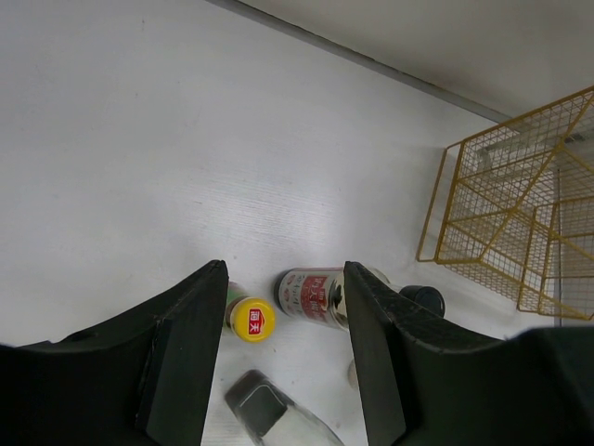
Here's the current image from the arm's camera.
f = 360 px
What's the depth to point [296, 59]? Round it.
21 inches
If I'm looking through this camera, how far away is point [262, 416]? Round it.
15 inches
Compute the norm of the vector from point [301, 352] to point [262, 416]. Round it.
4 inches
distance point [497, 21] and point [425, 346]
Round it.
23 inches
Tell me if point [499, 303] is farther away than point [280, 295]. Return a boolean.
true
